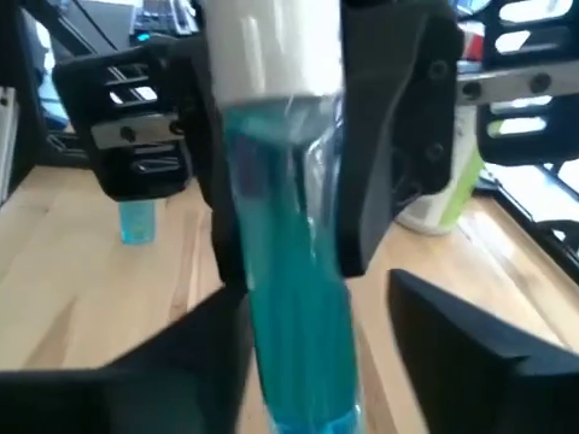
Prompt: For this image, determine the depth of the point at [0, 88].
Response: In camera coordinates, the point at [0, 88] has a depth of 47.2 cm.

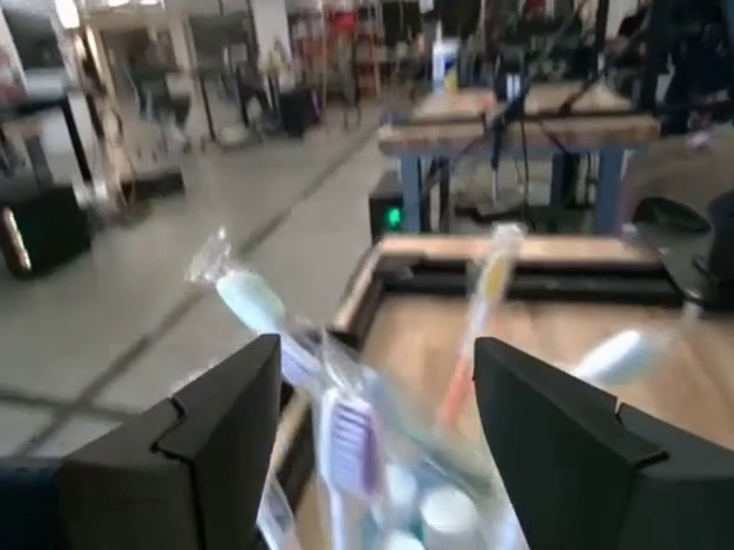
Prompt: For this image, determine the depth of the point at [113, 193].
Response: In camera coordinates, the point at [113, 193] has a depth of 371.0 cm.

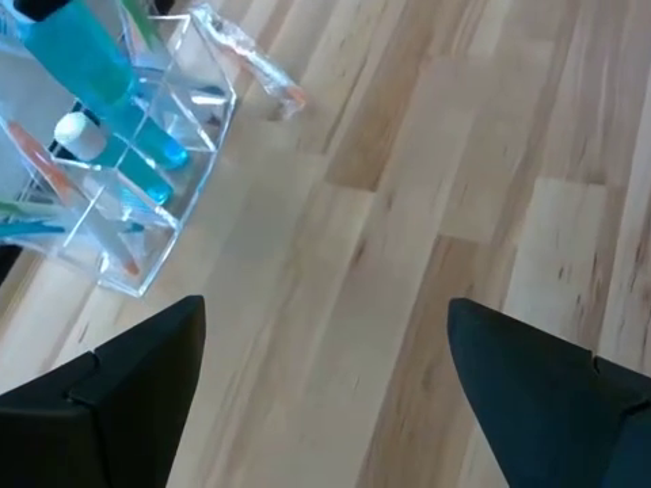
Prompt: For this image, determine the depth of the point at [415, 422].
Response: In camera coordinates, the point at [415, 422] has a depth of 22.4 cm.

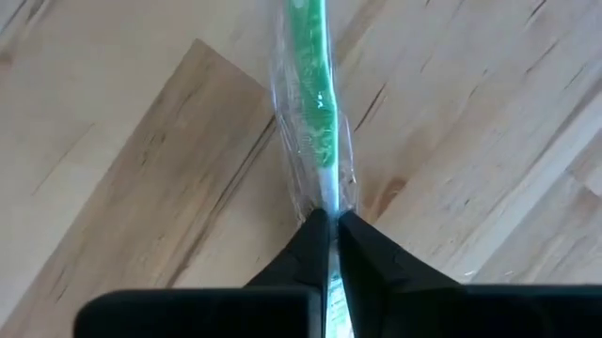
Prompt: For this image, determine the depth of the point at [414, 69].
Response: In camera coordinates, the point at [414, 69] has a depth of 8.3 cm.

